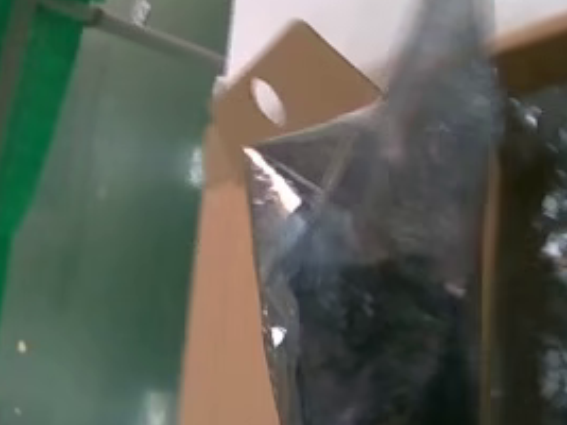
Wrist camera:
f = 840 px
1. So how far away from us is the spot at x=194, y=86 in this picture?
219.9 cm
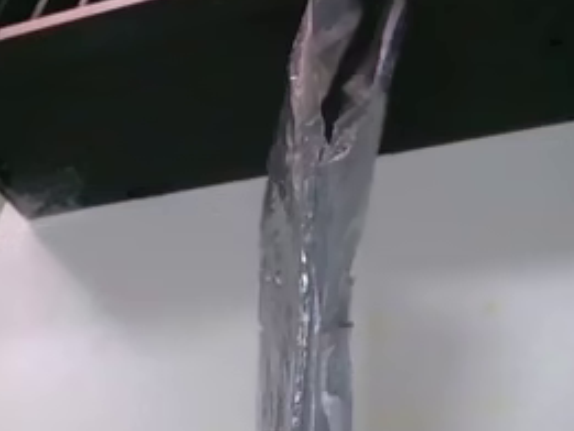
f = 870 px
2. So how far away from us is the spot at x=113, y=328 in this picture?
54.2 cm
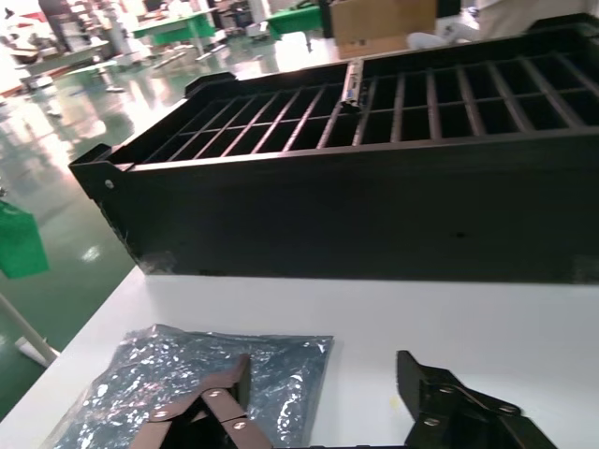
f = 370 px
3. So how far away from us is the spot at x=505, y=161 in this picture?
26.7 cm
